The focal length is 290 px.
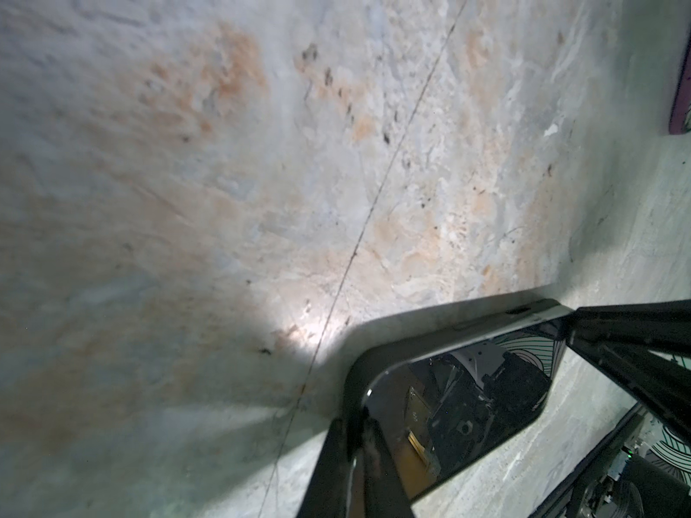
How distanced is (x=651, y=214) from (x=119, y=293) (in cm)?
34.7

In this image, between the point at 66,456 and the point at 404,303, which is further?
the point at 404,303

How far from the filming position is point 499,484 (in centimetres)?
19.4

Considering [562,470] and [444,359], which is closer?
[444,359]

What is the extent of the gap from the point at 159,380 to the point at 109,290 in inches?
0.90

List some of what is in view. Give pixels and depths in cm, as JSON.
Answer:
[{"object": "glossy screen", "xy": [461, 404], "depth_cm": 12.0}]

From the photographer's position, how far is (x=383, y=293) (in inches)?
3.91

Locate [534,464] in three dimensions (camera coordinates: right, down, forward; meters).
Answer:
(0.152, 0.154, 0.224)

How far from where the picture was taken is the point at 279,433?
0.294 feet

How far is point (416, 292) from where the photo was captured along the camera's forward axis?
0.354 ft

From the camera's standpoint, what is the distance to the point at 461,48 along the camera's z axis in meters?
0.094

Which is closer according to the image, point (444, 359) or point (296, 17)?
point (296, 17)

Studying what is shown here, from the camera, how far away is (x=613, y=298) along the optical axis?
23.3 centimetres

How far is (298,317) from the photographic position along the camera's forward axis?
84 millimetres

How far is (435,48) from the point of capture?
88 millimetres

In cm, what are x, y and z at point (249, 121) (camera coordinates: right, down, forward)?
(-2.2, -2.9, 6.7)

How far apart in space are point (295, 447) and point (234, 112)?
9.3cm

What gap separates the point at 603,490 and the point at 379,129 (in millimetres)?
464
